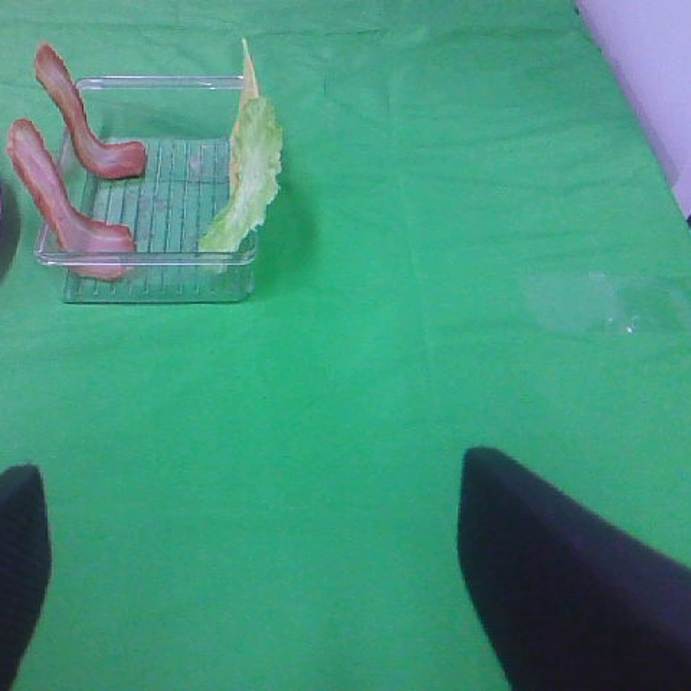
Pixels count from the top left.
Question: Quick one: fingertip distance to the bacon at pixel column 123, row 159? In mm, please. A rough figure will do. Number only.
Answer: 446

